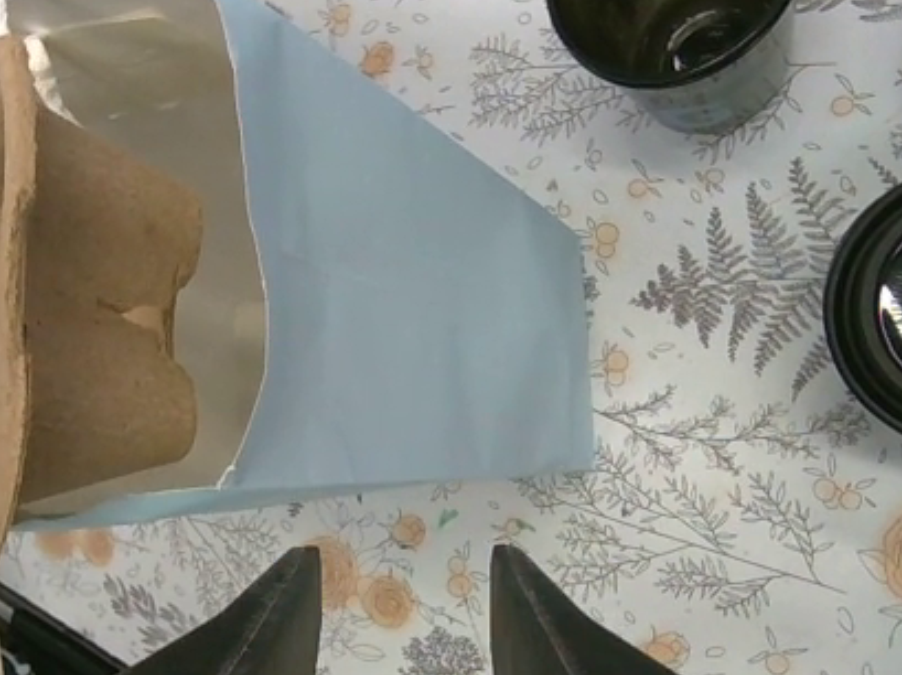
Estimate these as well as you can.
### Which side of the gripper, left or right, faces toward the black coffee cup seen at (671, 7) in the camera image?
right

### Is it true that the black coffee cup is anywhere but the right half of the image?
no

